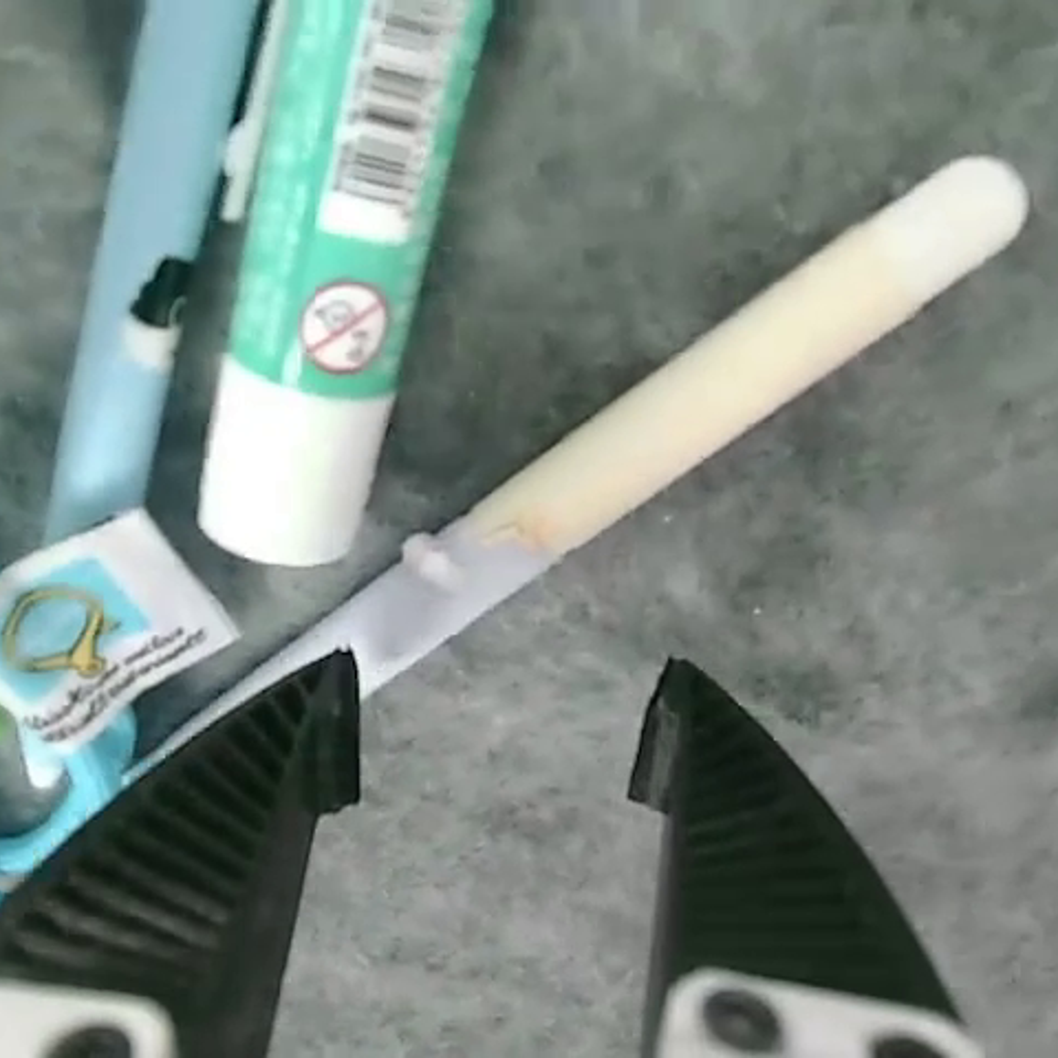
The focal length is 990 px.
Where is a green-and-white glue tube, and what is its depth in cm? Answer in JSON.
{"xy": [373, 82], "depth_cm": 9.6}
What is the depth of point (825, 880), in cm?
9.1
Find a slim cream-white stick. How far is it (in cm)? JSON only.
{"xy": [858, 287], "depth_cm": 11.1}
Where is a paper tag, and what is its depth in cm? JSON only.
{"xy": [95, 618], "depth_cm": 12.3}
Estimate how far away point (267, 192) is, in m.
0.10
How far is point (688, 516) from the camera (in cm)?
13.2
